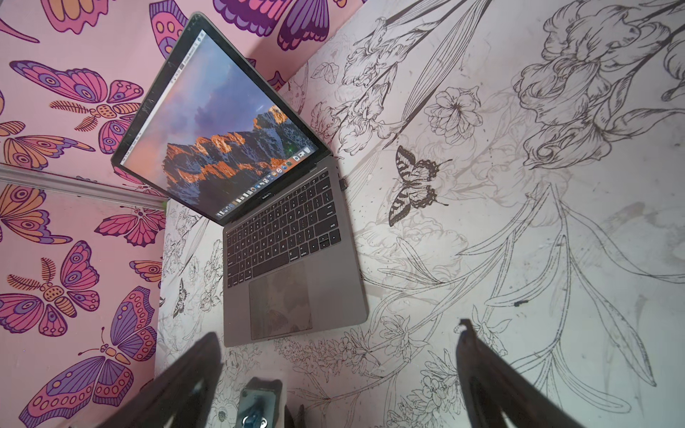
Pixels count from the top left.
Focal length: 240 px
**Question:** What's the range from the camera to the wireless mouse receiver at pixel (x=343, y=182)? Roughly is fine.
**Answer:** 331 millimeters

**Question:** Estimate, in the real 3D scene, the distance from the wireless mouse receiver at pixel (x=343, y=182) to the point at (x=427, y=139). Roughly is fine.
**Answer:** 118 millimeters

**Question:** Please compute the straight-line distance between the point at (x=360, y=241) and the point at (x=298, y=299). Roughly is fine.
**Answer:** 122 millimeters

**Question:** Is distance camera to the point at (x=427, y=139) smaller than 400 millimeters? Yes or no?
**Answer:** yes

